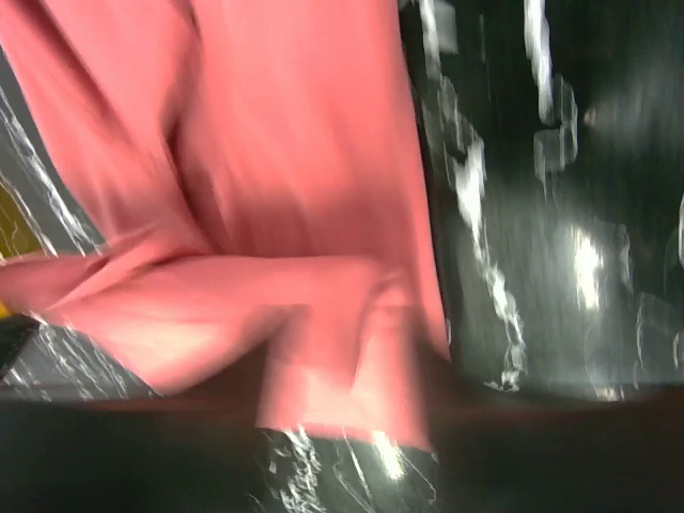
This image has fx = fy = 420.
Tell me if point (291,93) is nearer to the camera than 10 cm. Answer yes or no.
No
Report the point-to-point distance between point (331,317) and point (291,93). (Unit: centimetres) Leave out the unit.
11.4
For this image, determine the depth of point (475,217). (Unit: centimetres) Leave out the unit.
19.7
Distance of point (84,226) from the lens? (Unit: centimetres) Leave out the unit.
33.3
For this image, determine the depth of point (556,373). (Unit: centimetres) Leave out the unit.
21.7
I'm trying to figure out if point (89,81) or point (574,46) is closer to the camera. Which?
point (574,46)
